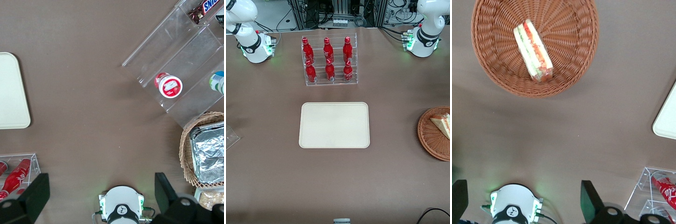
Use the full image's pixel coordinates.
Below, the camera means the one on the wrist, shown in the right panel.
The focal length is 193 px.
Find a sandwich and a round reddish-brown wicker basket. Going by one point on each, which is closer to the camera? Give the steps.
Sandwich: at (533, 49), depth: about 42.1 cm
Round reddish-brown wicker basket: at (494, 75), depth: about 48.7 cm
Comparison: 42.1 < 48.7
Answer: sandwich
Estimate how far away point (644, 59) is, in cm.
50.3
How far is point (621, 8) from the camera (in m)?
0.456
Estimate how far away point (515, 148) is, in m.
0.650
